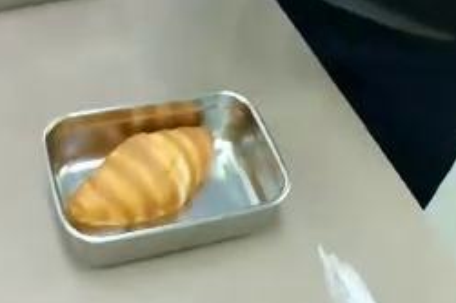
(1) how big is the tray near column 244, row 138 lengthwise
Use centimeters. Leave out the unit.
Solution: 19.4
